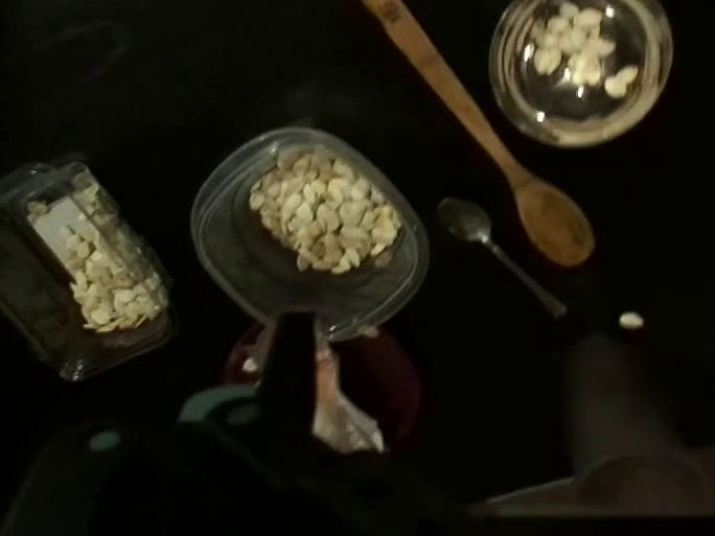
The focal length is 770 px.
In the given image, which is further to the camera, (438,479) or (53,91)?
(438,479)

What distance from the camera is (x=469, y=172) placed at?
624 mm

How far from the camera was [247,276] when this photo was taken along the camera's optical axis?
2.062ft

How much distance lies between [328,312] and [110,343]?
0.680ft

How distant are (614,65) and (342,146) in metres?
0.21

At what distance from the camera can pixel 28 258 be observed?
69.4cm

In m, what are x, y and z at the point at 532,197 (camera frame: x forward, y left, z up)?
(0.625, -0.144, 0.057)

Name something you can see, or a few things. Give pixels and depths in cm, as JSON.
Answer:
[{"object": "metal spoon", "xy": [465, 220], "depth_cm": 64.0}]

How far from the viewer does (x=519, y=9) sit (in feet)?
1.80

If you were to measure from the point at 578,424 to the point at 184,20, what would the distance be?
0.44 metres

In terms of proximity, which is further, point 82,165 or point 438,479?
point 438,479

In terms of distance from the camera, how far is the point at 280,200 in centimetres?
63.3

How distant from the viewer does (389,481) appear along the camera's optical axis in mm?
94

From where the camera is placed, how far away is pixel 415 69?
587 millimetres

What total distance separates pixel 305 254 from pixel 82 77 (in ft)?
0.76

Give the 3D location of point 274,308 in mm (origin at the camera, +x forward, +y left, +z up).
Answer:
(629, 68, -33)

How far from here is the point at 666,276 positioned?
650mm
